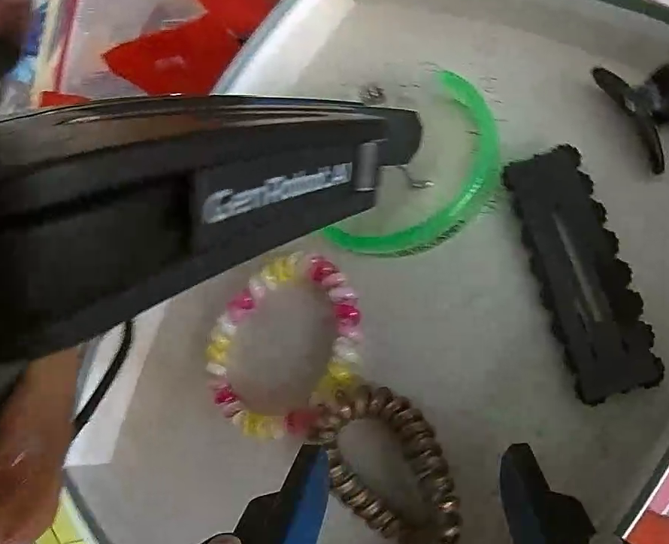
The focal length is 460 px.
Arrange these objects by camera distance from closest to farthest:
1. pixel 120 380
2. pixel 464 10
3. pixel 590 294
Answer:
pixel 590 294, pixel 464 10, pixel 120 380

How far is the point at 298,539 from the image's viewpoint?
0.09m

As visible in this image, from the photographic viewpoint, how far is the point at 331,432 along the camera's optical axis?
5.68 inches

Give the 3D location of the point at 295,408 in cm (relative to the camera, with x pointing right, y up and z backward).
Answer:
(-1.5, -4.9, -16.2)

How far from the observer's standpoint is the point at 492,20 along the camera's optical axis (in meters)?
0.16

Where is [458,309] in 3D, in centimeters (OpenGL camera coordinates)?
(3.9, -1.2, -14.3)

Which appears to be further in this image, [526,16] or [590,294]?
[526,16]

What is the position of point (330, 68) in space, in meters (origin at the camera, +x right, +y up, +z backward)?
(-0.005, 0.097, -0.206)

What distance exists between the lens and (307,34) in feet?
0.68

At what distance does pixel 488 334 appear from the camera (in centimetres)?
13.6

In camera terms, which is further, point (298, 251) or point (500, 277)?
point (298, 251)

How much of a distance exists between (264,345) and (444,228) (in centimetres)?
8.2

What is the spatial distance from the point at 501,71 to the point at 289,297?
0.390ft

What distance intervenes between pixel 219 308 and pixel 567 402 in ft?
0.47

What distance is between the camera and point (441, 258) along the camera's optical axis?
150 mm

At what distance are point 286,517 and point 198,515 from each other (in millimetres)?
123

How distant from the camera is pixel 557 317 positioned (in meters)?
0.12

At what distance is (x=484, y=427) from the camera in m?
0.13

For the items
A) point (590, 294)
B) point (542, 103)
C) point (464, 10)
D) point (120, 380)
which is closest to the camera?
point (590, 294)

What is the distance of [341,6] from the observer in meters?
0.21

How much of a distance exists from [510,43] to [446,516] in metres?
0.17

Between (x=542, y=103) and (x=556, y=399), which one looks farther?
(x=542, y=103)

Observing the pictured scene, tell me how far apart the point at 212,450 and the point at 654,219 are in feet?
0.62
